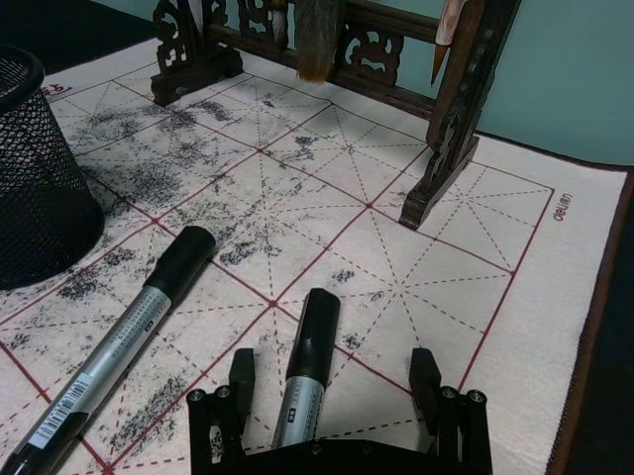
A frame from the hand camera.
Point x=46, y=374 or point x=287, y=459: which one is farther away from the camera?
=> Point x=46, y=374 is deeper.
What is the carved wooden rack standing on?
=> The white gridded mat
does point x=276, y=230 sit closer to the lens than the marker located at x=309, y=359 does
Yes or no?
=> No
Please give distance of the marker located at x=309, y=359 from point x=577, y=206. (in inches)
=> About 8.8 inches.
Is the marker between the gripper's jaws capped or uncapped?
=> It is capped, with a black cap on its end.
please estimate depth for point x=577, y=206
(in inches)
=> The camera is 10.6 inches from point x=577, y=206.
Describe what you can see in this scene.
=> A white mat printed with red grid lines and dashed lines is spread out and marked with dark smudges. Two black and grey markers lie on it, with a black mesh holder at the left and a dark carved wooden rack holding brushes at the back. The black jaws of a gripper show at the bottom edge, and the wall behind is blue-green.
